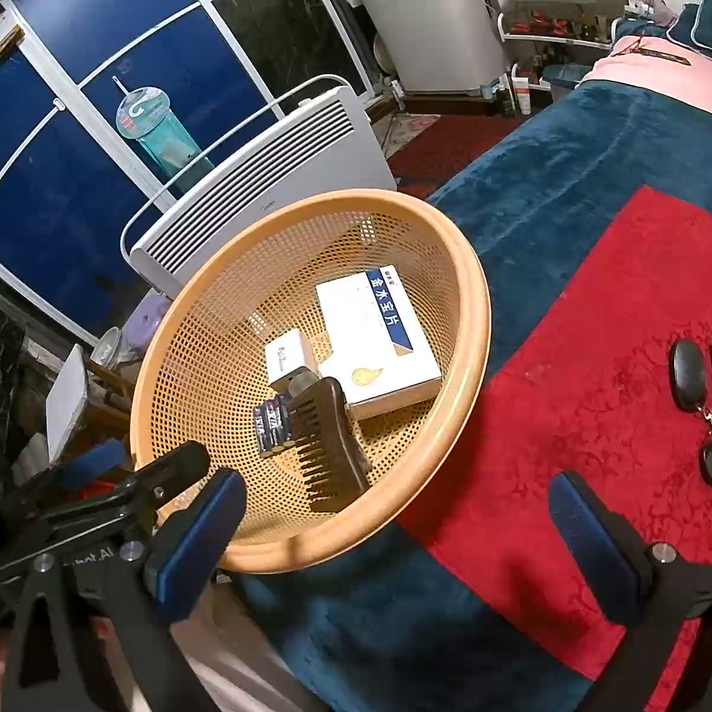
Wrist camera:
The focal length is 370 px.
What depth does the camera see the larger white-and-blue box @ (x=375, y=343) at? 24.0 centimeters
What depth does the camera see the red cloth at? 22.9 centimeters
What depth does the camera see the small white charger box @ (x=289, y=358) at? 29.7 centimeters
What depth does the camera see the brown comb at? 24.1 centimeters
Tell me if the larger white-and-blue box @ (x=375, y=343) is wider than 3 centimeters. Yes
